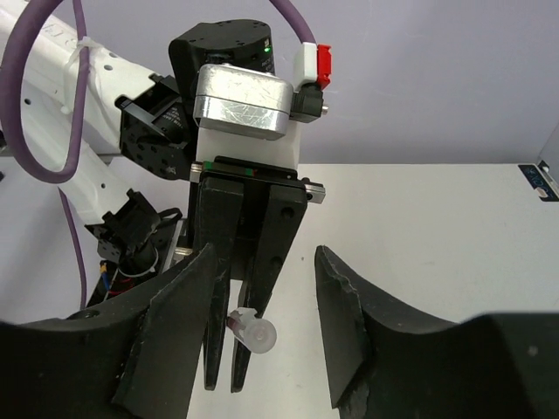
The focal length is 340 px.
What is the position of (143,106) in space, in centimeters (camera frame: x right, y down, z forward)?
(-11.4, -9.0, 28.4)

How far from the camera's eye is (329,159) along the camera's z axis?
785mm

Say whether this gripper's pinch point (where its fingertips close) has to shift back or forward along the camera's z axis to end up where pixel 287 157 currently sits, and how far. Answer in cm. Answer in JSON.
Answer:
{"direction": "forward", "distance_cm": 4.6}

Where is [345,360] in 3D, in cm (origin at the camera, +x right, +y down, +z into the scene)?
(1.6, 3.6, 8.4)

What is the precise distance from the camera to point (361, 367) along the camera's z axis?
0.228 ft

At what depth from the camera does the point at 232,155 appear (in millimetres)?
195

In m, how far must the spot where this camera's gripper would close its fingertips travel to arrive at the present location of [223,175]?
0.058

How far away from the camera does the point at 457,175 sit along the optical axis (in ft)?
2.280

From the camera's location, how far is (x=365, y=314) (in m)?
0.077

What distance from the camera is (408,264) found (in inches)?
21.80

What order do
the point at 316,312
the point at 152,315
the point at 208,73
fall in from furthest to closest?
the point at 316,312, the point at 208,73, the point at 152,315

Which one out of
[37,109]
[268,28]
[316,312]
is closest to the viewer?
[268,28]

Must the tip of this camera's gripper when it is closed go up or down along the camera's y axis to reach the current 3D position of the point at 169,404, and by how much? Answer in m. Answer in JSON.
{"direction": "down", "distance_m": 0.032}

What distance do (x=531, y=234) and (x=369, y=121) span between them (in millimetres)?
359

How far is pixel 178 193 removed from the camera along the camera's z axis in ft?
2.275

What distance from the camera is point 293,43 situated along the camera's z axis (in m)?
0.603

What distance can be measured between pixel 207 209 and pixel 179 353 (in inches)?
3.86

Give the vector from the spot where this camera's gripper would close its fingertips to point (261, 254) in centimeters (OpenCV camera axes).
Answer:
(-0.4, 0.6, 4.8)

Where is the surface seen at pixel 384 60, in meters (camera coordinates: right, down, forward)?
(0.191, -0.281, 0.619)

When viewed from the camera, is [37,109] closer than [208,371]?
No

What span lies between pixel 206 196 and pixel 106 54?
209 millimetres

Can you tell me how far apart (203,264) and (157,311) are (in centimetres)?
4.6

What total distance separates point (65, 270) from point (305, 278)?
1.330 feet

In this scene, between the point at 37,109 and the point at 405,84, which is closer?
the point at 37,109

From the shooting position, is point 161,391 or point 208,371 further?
point 208,371

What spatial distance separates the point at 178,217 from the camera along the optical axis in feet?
2.051

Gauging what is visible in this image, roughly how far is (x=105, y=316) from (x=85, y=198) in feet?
1.345
